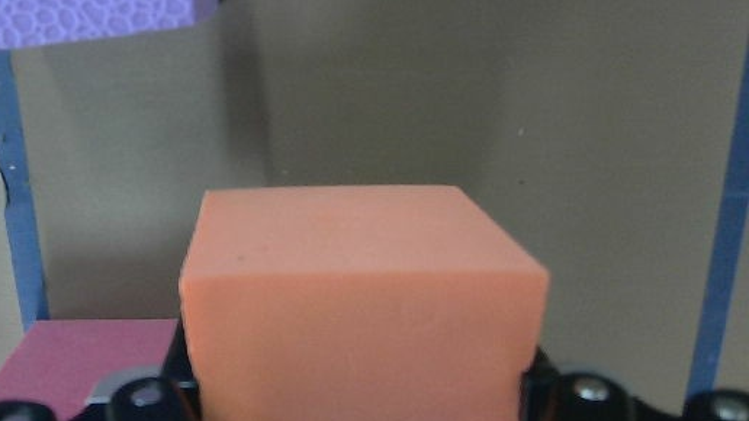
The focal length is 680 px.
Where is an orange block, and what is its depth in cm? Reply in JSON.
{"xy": [363, 320], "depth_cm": 11.6}
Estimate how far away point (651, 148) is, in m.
0.222
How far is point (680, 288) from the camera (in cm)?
23.8
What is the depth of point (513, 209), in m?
0.229
